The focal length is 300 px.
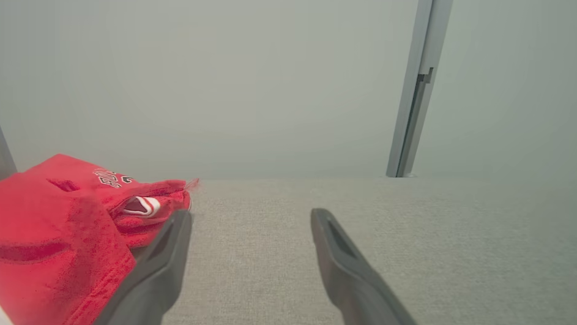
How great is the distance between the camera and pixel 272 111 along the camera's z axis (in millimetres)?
715

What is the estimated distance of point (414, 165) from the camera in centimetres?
82.4

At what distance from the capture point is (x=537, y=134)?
0.810 meters

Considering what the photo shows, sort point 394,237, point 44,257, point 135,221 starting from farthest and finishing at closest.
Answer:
point 394,237, point 135,221, point 44,257

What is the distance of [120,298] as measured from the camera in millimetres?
64

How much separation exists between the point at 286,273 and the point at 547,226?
0.310m

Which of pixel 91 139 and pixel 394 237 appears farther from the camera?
pixel 91 139

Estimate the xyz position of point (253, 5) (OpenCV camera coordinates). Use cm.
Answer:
(-7.0, -31.8, 62.2)

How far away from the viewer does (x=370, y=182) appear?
1.553 feet

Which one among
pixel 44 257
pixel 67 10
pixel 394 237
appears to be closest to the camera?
pixel 44 257

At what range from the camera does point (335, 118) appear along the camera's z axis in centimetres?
73.9

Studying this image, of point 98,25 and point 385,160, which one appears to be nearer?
point 98,25

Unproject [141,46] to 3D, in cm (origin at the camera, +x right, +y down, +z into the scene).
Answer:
(-31.1, -24.7, 62.2)

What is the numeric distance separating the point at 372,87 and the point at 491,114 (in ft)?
1.005

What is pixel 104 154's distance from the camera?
707mm

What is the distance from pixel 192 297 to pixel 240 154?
525 mm

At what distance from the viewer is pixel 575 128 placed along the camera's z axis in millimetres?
810

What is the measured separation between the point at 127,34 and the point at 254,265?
578 millimetres

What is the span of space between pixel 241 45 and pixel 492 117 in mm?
620

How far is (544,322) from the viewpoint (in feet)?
0.775

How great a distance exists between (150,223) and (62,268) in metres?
0.092

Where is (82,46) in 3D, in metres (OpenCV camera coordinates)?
(-0.434, -0.249, 0.605)
